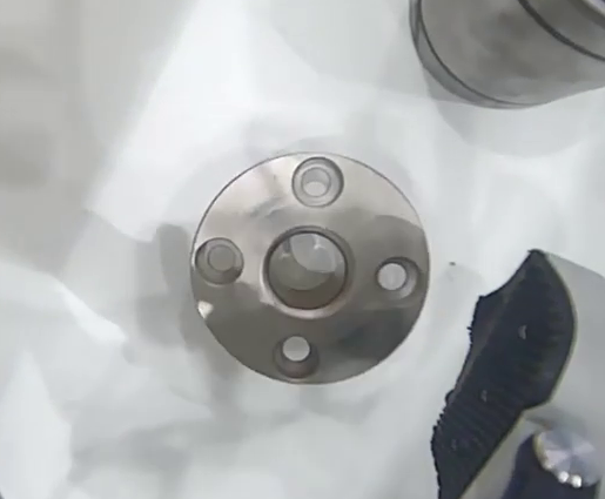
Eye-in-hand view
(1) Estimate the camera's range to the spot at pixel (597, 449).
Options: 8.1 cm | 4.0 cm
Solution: 8.1 cm
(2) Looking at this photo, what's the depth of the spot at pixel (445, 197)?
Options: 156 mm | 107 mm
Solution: 156 mm
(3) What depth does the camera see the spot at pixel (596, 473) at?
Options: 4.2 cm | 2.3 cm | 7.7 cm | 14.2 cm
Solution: 7.7 cm
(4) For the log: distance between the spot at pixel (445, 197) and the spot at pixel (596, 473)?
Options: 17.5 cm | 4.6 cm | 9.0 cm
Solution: 9.0 cm
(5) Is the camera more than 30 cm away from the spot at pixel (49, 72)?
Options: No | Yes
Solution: No
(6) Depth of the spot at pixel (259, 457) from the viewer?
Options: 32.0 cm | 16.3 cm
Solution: 16.3 cm
